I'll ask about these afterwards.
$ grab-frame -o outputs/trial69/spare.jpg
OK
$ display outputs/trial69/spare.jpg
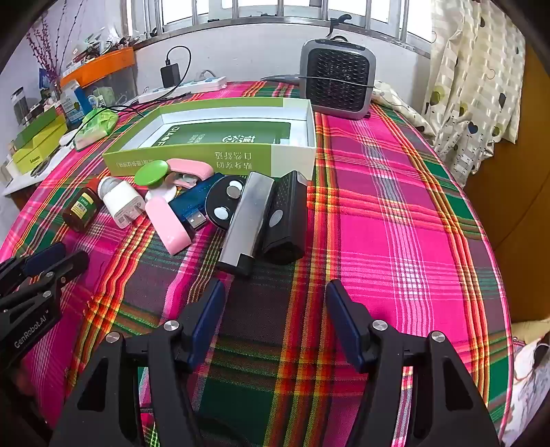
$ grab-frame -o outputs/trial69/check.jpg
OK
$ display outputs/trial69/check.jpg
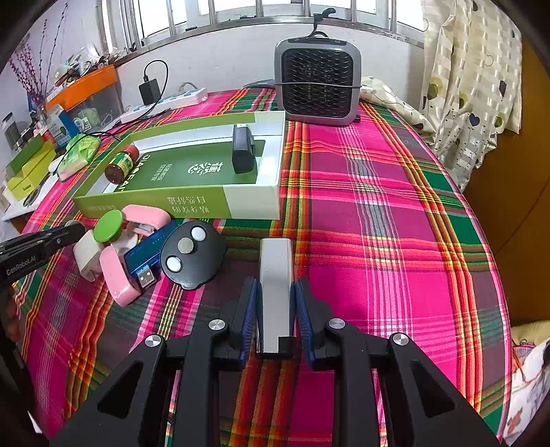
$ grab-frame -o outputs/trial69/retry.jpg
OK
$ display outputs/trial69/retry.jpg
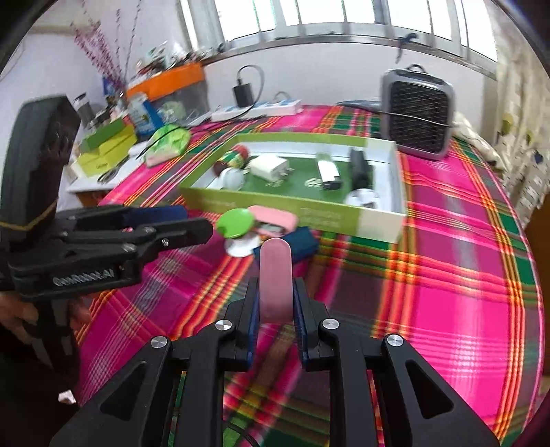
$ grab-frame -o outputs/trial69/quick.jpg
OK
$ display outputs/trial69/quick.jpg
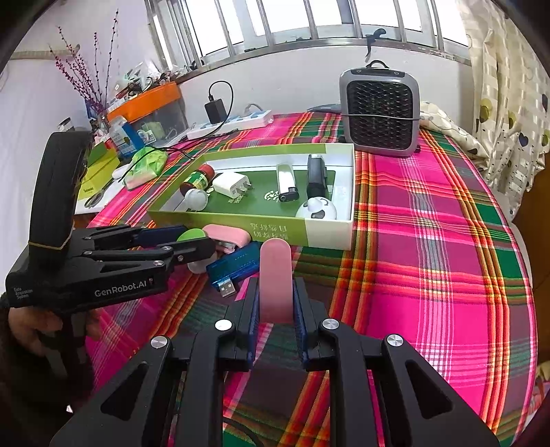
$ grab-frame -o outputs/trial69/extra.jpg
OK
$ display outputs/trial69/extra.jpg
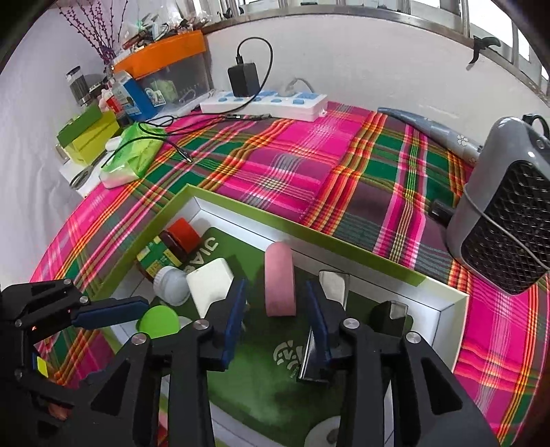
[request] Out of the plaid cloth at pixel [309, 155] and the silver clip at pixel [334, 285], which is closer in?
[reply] silver clip
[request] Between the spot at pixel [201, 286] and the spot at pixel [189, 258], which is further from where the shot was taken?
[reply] spot at pixel [189, 258]
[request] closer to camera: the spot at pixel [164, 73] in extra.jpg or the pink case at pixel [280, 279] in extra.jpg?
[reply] pink case at pixel [280, 279] in extra.jpg
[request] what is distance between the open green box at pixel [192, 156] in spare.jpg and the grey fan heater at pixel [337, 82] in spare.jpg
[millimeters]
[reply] 240
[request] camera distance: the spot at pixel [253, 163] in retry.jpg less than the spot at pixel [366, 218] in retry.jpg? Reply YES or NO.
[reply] NO
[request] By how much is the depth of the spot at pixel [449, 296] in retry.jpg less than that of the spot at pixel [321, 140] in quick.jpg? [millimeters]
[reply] 208
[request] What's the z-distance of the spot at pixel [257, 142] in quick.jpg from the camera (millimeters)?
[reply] 378
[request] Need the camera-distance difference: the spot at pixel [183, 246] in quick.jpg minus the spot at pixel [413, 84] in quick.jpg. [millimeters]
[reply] -24
